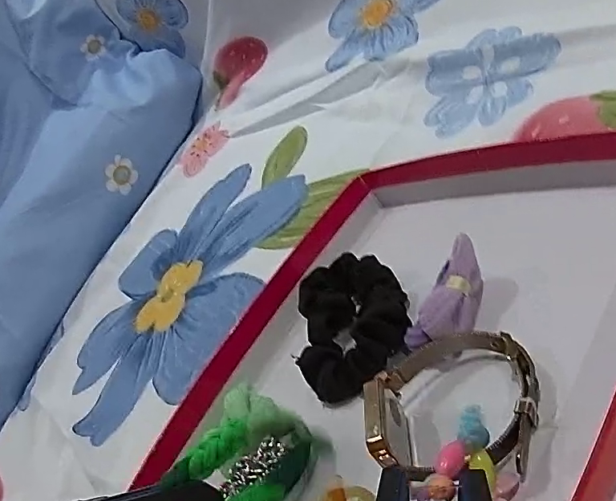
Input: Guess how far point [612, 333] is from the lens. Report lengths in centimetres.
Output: Around 14.1 centimetres.
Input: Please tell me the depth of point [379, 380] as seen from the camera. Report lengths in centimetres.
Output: I'd estimate 16.8 centimetres.
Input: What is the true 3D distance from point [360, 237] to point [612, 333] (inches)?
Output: Around 7.3 inches.
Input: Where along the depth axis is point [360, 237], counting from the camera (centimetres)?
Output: Around 30.9 centimetres.
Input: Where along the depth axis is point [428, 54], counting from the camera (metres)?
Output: It's about 0.373 metres away.
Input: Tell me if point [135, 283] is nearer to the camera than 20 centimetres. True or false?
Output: false
